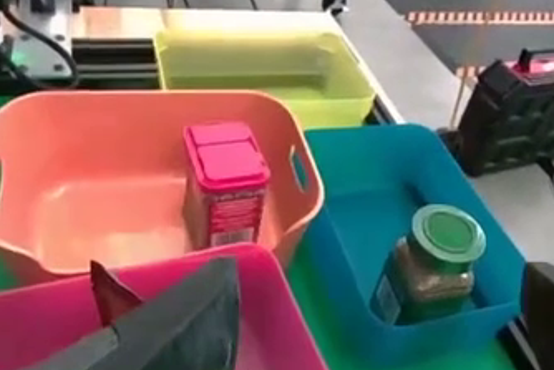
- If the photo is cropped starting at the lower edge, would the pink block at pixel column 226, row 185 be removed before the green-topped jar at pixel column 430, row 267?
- No
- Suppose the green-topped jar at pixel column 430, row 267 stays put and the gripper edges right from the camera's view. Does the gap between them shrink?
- Yes
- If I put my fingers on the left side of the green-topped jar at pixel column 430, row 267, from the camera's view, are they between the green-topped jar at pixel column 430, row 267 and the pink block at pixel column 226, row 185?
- Yes
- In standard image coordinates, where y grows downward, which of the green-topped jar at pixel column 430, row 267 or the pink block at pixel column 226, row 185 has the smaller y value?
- The pink block
